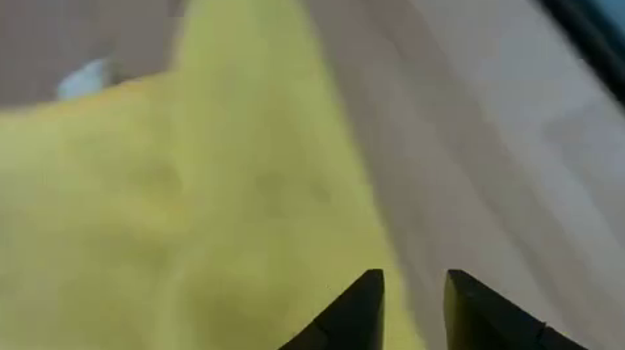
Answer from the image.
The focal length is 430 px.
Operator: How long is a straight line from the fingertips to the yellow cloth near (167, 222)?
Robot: It's 0.125 meters.
